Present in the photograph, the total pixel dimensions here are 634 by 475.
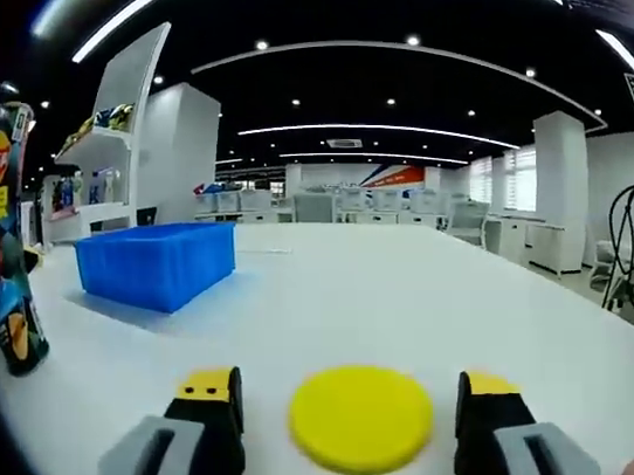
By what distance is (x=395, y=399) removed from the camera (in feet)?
0.313

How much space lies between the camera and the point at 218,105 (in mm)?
3431

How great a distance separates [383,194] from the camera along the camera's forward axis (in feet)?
7.799

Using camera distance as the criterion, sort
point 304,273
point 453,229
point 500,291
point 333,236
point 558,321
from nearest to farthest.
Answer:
1. point 558,321
2. point 500,291
3. point 304,273
4. point 333,236
5. point 453,229

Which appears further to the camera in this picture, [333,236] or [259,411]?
[333,236]

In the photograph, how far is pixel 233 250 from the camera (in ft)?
1.156

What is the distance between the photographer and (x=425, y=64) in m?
2.544

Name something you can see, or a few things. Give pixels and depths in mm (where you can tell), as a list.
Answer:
- blue box [158, 264]: 199 mm
- white desk [351, 300]: 253 mm
- flat yellow lid [360, 419]: 86 mm
- upright chip container [6, 253]

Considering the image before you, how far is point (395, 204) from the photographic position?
7.746 feet

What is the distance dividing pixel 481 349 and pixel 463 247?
471 millimetres

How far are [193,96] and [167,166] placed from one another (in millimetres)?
1124

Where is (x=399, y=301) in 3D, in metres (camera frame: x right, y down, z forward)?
(0.086, 0.067, 0.242)

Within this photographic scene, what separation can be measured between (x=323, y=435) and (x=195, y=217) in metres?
3.052

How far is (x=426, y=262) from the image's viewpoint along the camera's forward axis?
0.394 metres

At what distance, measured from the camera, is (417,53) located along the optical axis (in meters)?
2.331

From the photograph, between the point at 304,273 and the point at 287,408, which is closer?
the point at 287,408

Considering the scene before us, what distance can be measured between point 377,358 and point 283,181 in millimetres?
5689

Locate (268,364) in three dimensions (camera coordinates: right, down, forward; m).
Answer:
(-0.034, 0.082, 0.145)
